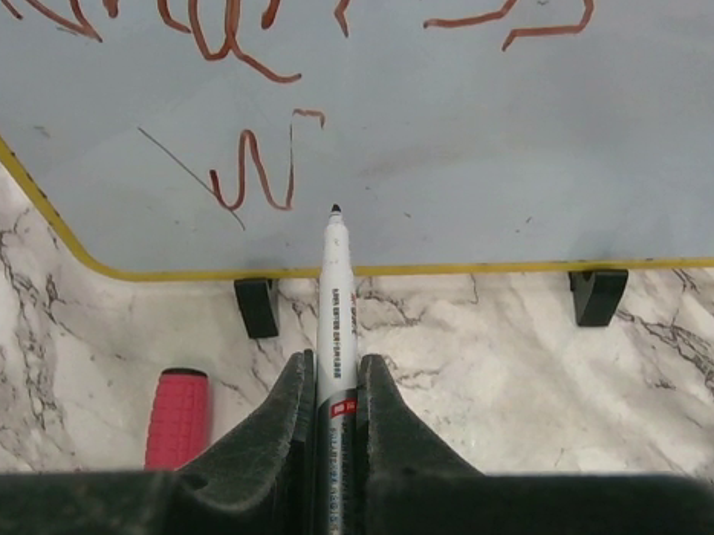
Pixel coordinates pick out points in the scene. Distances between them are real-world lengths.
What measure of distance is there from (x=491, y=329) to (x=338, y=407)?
143mm

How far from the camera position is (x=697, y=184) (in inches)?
7.97

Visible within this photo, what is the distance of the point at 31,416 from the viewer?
25.3 centimetres

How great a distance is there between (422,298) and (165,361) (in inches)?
4.50

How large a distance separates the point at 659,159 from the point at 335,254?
0.369 feet

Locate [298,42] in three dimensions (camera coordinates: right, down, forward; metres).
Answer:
(-0.016, -0.060, 0.164)

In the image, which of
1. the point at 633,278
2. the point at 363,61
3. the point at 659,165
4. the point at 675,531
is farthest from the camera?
the point at 633,278

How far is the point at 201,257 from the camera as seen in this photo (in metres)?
0.24

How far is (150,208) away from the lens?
21.8 cm

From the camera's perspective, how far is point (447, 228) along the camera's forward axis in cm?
22.5

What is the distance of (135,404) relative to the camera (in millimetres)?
252

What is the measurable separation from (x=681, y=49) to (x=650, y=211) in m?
0.07

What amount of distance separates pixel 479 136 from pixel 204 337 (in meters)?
0.15

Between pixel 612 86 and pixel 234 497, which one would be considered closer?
pixel 234 497

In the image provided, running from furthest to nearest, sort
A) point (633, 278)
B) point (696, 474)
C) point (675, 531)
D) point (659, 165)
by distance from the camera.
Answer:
point (633, 278), point (696, 474), point (659, 165), point (675, 531)

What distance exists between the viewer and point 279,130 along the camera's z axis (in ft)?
0.62

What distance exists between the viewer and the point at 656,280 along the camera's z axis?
25.7cm

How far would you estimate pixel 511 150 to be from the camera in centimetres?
19.3

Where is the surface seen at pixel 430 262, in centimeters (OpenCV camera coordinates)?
(3.0, -0.2, 24.2)

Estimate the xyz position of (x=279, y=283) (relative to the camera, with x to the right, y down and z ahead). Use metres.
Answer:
(-0.034, 0.007, 0.267)

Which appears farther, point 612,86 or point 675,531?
point 612,86

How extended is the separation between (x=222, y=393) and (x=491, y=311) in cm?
12.0
